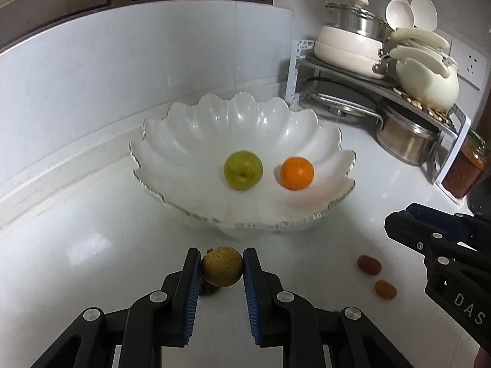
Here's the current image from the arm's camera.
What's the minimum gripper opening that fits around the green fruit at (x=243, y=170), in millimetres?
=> 48
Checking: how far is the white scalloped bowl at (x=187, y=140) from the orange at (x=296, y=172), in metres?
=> 0.174
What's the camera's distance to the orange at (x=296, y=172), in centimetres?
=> 26.7
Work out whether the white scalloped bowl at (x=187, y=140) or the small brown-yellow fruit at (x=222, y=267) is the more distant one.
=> white scalloped bowl
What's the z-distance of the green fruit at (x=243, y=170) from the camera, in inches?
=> 10.2
